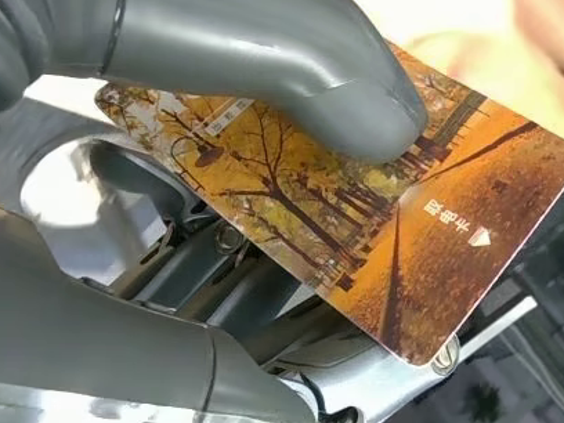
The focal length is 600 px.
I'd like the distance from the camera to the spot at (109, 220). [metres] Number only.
1.72
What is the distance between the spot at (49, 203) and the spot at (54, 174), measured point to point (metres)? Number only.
0.09
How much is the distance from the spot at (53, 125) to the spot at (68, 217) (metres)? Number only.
0.29
